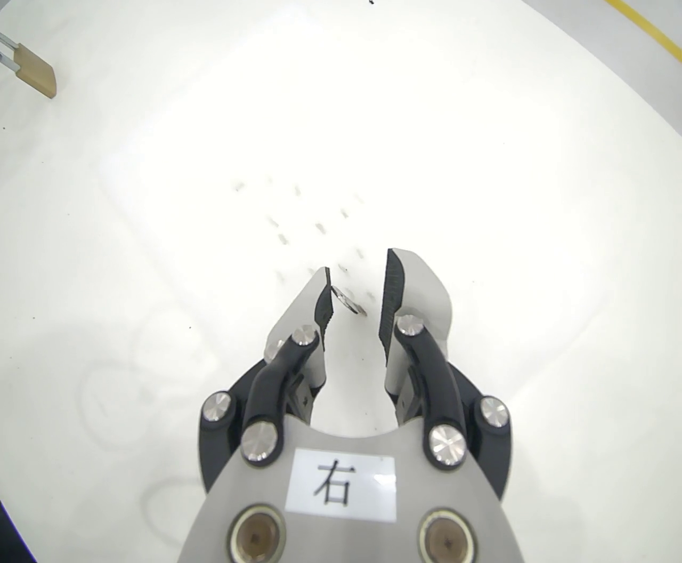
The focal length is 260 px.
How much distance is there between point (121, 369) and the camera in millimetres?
179

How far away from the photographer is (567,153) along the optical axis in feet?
0.532

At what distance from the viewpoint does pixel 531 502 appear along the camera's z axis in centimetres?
14.2

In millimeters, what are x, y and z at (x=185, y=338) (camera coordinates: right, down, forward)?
(-114, 46, 175)

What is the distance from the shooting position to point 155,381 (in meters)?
0.174

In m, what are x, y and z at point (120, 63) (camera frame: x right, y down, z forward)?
(-0.218, -0.205, 0.214)

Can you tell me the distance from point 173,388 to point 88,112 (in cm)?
26.9

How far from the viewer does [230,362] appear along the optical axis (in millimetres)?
170

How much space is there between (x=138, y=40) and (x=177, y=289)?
0.254 meters

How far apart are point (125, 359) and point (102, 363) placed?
0.078 ft

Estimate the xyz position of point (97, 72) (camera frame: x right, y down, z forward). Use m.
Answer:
(-0.248, -0.202, 0.217)

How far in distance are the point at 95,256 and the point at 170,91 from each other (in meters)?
0.153

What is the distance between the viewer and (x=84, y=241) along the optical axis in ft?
0.642

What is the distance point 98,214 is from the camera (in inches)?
7.76

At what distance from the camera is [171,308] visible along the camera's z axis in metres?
0.180

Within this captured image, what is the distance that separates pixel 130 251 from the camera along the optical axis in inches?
7.46

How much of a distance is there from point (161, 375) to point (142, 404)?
2.7 cm
